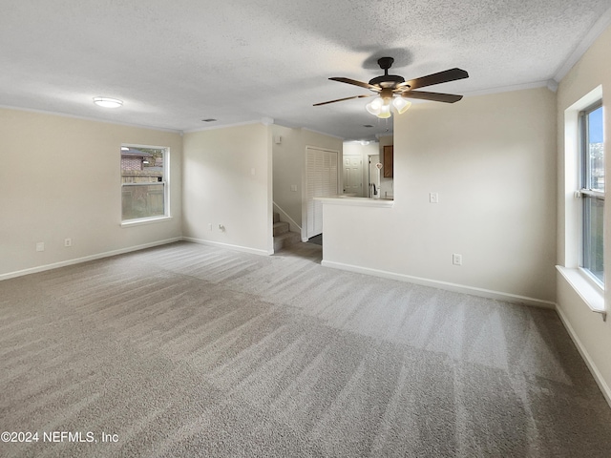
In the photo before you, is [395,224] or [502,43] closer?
[502,43]

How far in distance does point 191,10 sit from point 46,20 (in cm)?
96

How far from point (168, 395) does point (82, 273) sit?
3.42 m

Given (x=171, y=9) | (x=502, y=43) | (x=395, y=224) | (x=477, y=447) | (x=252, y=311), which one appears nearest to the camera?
(x=477, y=447)

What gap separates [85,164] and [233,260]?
9.14ft

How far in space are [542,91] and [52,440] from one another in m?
4.67

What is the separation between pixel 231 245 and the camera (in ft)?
19.5

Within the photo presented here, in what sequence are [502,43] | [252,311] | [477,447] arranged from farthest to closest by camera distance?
[252,311] → [502,43] → [477,447]

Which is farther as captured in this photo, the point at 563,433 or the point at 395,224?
the point at 395,224

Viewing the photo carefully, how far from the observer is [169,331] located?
2.77 meters

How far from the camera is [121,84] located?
323cm

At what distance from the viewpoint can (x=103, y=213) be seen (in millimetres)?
5270

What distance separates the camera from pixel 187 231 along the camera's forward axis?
6.61 m

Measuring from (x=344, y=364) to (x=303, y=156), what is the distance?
480 cm

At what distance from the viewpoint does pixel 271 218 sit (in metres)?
5.47

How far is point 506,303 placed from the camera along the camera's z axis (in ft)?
11.1

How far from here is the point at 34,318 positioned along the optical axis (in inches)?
118

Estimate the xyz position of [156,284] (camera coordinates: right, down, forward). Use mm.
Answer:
(-1896, 709, 3957)

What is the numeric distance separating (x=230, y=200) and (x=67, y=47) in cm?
365

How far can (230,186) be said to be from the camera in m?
5.83

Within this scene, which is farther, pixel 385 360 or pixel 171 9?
pixel 385 360

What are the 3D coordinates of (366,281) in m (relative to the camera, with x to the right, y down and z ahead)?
(0.80, 0.69, 4.12)

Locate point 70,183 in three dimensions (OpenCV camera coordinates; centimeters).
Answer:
(-361, -70, 479)
